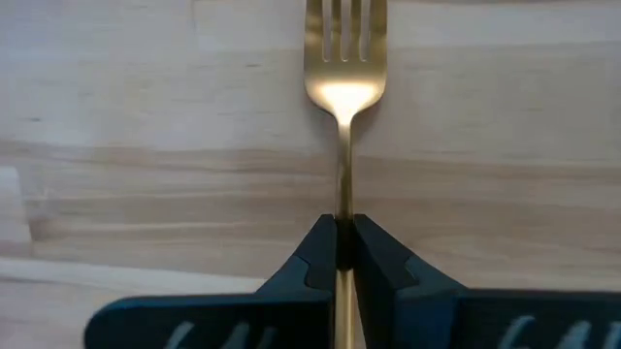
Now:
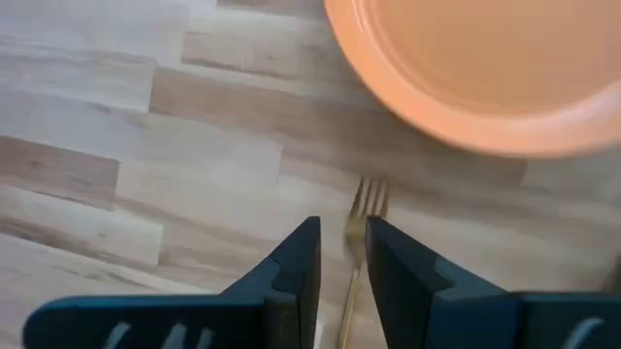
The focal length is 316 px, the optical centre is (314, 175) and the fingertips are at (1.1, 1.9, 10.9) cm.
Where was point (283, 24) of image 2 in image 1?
out of view
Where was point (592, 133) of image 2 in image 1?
out of view
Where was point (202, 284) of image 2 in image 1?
[113, 259]
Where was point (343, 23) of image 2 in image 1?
out of view
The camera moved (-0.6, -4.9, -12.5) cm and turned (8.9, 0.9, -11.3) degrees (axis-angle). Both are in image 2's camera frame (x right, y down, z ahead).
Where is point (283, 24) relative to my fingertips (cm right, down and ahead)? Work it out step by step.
In image 1: out of view, so can't triangulate
Depth ~ 23.8 cm
Right of the camera = (x - centre x) * depth / focal length = (283 - 314) * 23.8 / 316 = -2.3 cm
Down from the camera = (y - centre y) * depth / focal length = (24 - 175) * 23.8 / 316 = -11.4 cm
Offset = (right, down, depth) - fingertips = (-2.3, -11.4, 23.8) - (1.1, 1.9, 10.9) = (-3.4, -13.3, 12.9) cm
Would the fingertips close on that exact spot? no
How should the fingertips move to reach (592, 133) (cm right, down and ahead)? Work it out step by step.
In image 1: out of view, so can't triangulate
Depth ~ 18.9 cm
Right of the camera ~ 16.8 cm
Down from the camera ~ -2.6 cm
Offset = (right, down, depth) - fingertips = (16.8, -2.6, 18.9) - (1.1, 1.9, 10.9) = (15.7, -4.5, 8.0) cm
Would the fingertips close on that exact spot? no
